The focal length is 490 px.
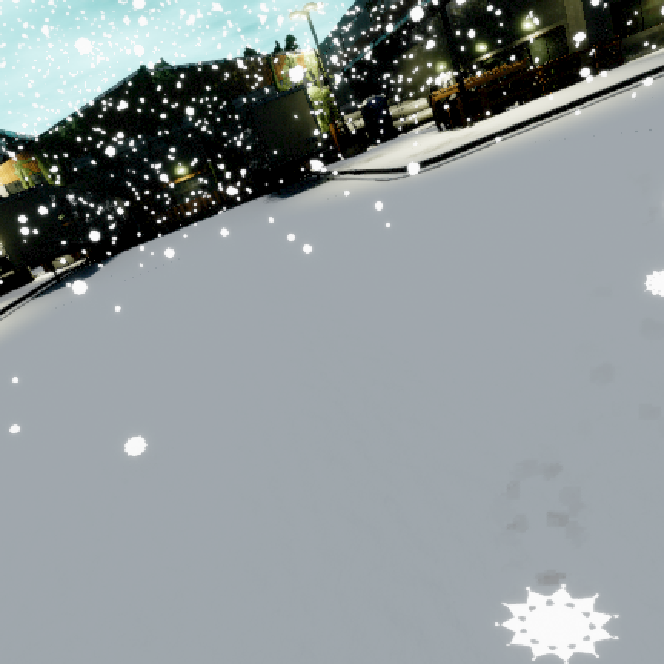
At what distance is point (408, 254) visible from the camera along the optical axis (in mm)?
7252

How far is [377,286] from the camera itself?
6406 millimetres

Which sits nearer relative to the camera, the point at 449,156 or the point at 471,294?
the point at 471,294

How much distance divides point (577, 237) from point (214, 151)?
1321 inches

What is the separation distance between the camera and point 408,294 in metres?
5.75

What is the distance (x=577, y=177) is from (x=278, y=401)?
20.8ft

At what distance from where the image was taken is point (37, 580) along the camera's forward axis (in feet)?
10.8

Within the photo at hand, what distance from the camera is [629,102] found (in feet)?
42.2

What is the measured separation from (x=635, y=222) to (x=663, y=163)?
2365 mm

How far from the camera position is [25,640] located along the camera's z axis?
112 inches

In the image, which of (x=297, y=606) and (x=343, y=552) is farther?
(x=343, y=552)

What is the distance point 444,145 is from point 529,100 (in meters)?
6.40

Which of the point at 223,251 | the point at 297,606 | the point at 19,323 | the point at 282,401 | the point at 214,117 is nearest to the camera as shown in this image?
the point at 297,606

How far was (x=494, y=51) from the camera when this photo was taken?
27192mm

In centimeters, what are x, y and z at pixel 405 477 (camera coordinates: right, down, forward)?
(43, 86, 301)

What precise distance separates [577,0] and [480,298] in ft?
73.4

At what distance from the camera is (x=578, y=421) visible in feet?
9.61

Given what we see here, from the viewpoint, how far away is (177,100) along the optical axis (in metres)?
33.4

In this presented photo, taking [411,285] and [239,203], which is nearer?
[411,285]

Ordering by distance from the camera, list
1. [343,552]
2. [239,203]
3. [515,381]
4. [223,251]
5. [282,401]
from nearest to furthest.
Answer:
[343,552] < [515,381] < [282,401] < [223,251] < [239,203]

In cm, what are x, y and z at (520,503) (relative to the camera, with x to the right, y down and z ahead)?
(94, 85, 255)

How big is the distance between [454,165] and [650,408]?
473 inches

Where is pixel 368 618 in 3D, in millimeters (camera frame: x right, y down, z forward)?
(157, 1276, 2264)
